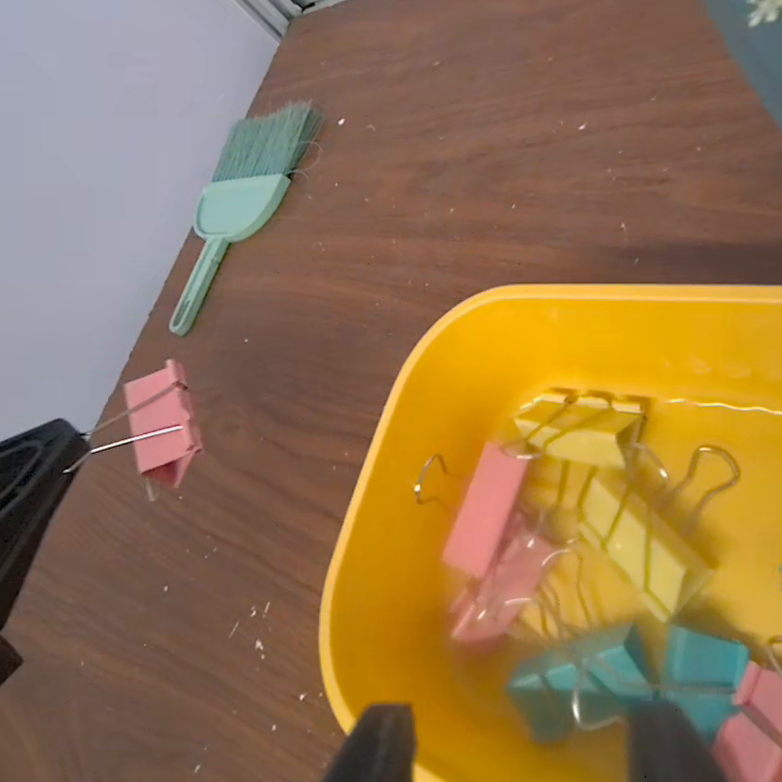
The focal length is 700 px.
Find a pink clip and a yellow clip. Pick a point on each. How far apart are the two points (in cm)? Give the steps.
Pink clip: pixel (772, 743), depth: about 21.0 cm
Yellow clip: pixel (661, 565), depth: about 25.3 cm
Gap in the image plane: about 4.3 cm
Depth gap = 25.3 - 21.0 = 4.3 cm
Total distance = sqrt(gap in the image plane^2 + depth gap^2) = sqrt(4.3^2 + 4.3^2) = 6.1 cm
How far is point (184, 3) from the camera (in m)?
0.642
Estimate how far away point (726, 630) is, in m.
0.247
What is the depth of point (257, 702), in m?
0.358
